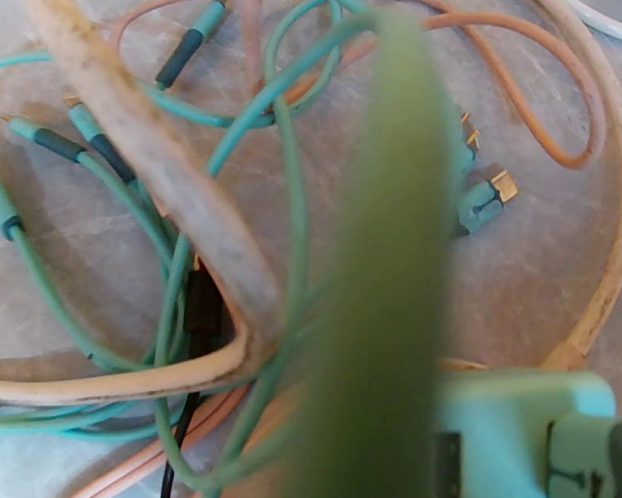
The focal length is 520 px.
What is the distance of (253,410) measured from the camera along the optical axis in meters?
0.133

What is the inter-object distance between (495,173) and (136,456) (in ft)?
0.441

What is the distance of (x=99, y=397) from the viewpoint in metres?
0.126

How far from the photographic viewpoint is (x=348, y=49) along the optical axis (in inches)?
6.06

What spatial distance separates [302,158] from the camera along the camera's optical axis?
0.149 m

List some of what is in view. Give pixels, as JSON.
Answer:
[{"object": "blurred green cable", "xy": [377, 326]}, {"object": "thick cream cord", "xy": [159, 186]}]

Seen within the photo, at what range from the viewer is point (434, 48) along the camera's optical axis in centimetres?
15.3

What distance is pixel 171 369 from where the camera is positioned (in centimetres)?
11.9

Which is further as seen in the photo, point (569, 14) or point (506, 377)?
point (569, 14)

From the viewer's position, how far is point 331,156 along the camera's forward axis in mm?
149

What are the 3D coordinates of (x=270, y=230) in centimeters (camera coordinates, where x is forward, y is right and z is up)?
(14.7, -1.1, 0.5)

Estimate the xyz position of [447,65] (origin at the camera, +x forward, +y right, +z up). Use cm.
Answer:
(15.2, 4.3, 5.9)

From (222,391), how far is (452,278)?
0.233ft

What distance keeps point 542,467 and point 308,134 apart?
0.113m

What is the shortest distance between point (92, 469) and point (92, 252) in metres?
0.067

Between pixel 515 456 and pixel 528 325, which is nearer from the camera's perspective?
pixel 515 456

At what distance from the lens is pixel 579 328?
0.451 feet
